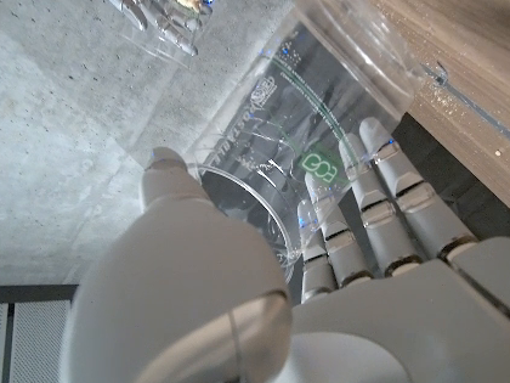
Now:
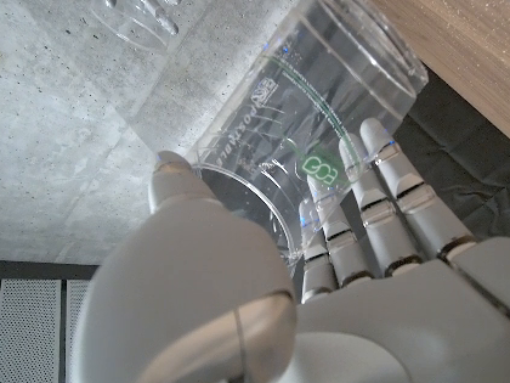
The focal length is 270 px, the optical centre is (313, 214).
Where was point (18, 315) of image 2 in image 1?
[33, 336]
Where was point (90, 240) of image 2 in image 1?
[96, 260]
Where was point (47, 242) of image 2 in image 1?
[56, 265]
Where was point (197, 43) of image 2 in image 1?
[187, 76]
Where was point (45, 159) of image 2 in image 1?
[52, 190]
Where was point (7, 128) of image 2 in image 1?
[18, 165]
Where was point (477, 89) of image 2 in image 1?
[426, 120]
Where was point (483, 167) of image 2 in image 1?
[438, 184]
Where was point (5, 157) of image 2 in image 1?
[16, 191]
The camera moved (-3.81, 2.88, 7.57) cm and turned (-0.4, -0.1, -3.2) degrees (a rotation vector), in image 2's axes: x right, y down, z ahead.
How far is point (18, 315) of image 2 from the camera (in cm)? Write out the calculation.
Same point in image 1: (33, 336)
Lens distortion: small, but non-square pixels can throw off triangulation
Estimated depth: about 105.9 cm
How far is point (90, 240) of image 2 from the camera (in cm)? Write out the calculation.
Same point in image 1: (96, 260)
Lens distortion: small
Corrected for the turn = (96, 260) rotated by (0.4, 0.1, 3.2) degrees = (95, 246)
Disparity in y = 246 - 240 = 6 px, too small to triangulate
Estimated depth: about 124.8 cm
